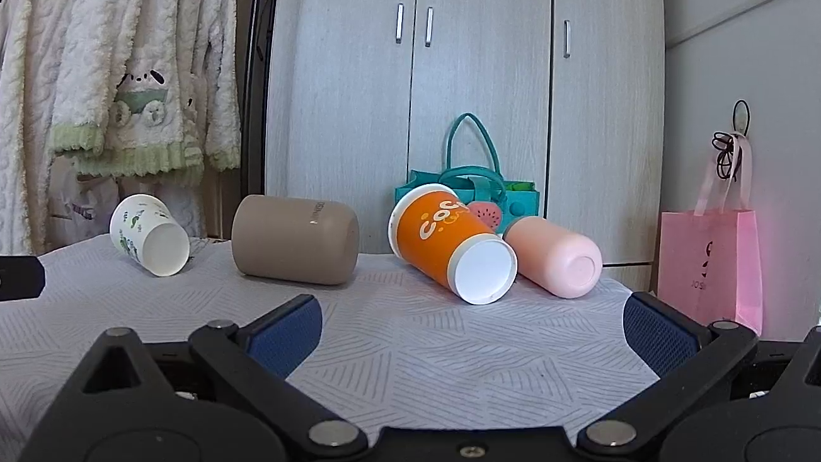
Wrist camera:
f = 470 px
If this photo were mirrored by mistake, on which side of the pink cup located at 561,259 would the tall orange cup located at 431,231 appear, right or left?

right

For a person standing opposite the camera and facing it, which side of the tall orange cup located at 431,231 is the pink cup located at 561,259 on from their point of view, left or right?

left

